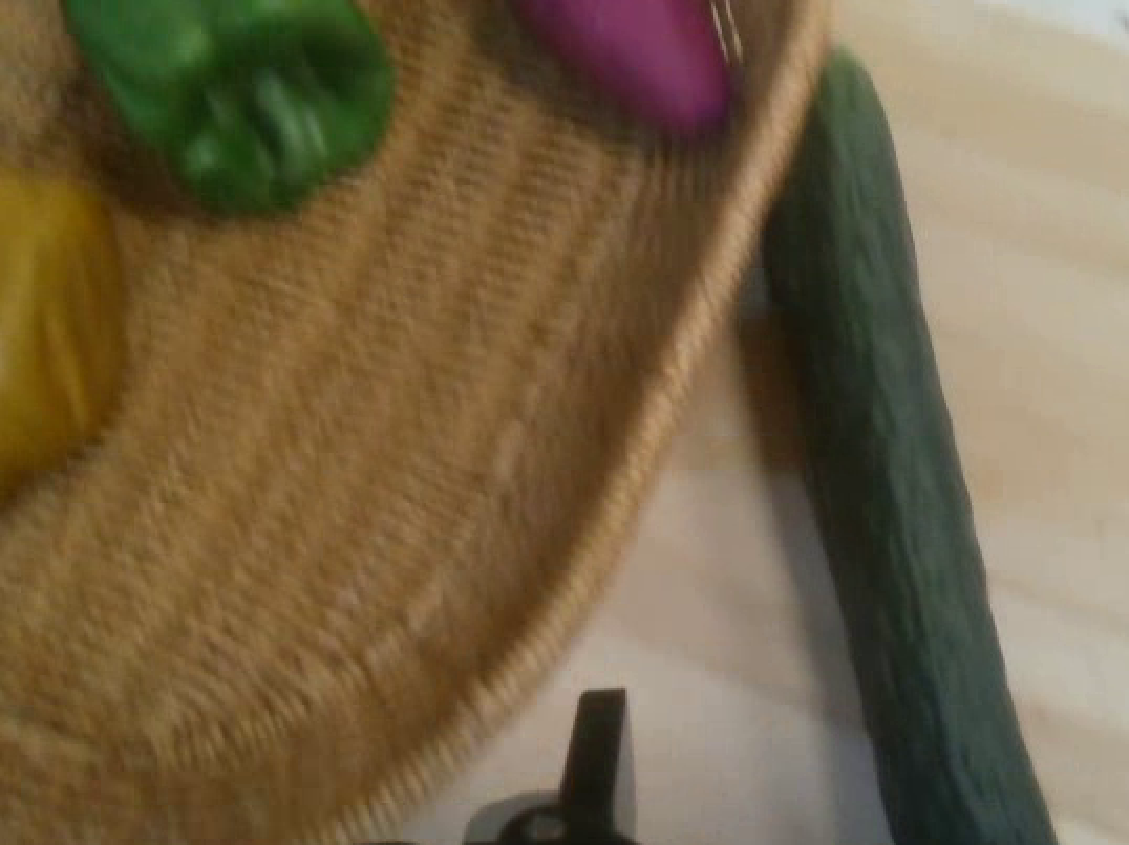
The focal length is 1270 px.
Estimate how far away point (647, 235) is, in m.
0.337
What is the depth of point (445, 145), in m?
0.347
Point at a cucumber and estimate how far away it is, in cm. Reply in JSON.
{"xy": [890, 504], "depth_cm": 28.9}
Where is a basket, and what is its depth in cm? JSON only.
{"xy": [420, 525], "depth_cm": 31.7}
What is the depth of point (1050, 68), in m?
0.353
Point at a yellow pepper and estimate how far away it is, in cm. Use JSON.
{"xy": [40, 338], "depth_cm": 29.8}
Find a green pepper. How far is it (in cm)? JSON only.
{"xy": [242, 84], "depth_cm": 31.0}
